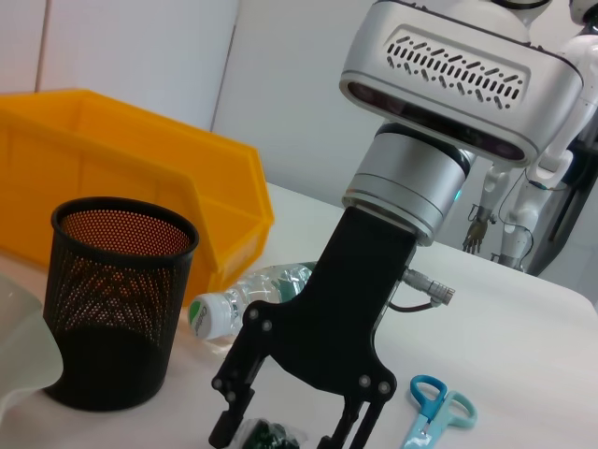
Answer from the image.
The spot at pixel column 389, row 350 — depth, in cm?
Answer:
49.4
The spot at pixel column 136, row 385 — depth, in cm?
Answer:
34.4
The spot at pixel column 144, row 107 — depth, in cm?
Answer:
68.5
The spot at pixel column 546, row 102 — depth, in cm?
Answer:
19.7
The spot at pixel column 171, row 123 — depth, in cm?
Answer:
53.4
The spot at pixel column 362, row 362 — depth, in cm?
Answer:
25.4
